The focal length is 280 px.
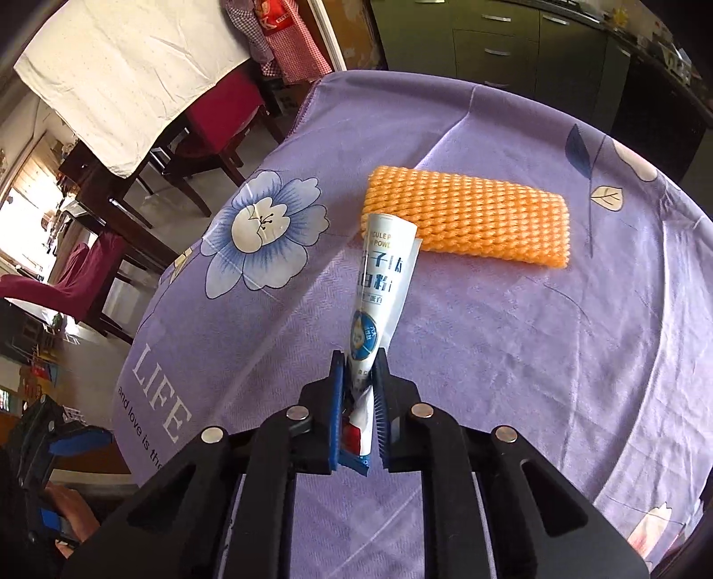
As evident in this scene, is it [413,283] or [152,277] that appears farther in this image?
[152,277]

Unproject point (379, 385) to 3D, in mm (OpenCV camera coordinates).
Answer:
(9, 32, 92)

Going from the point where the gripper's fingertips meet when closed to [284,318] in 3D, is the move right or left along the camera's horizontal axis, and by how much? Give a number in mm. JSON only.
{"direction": "left", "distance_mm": 49}

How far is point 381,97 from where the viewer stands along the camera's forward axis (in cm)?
27.2

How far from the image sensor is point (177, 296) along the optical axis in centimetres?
23.2

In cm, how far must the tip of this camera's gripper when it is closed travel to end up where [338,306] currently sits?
6.0

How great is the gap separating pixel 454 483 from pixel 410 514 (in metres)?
0.11

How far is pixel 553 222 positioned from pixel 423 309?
0.11 metres

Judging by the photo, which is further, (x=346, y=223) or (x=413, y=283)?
(x=346, y=223)

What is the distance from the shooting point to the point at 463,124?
22.3 cm

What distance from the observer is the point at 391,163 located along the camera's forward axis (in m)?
0.22

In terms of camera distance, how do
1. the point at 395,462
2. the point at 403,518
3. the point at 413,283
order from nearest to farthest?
the point at 395,462, the point at 403,518, the point at 413,283

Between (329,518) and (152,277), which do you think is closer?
(329,518)

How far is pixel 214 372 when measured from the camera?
0.614 feet

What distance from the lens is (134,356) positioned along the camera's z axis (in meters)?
0.22

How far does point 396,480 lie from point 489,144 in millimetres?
274

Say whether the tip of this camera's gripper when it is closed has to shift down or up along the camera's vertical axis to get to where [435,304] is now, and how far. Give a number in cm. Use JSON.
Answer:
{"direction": "up", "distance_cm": 3.0}

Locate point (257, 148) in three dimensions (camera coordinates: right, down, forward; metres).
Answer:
(-0.628, -0.952, 1.554)

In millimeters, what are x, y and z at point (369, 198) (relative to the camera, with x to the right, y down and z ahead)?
(11, -62, 173)

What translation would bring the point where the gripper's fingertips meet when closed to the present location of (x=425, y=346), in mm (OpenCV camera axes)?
(42, -6, 27)

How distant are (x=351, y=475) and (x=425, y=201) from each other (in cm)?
17.3

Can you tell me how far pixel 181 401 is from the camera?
0.18 meters

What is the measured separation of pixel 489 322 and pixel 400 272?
8.0 cm

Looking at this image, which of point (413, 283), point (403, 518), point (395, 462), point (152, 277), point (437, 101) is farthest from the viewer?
point (152, 277)

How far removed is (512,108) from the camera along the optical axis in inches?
7.77

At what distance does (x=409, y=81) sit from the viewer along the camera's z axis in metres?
0.25

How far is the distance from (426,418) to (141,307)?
1870 mm
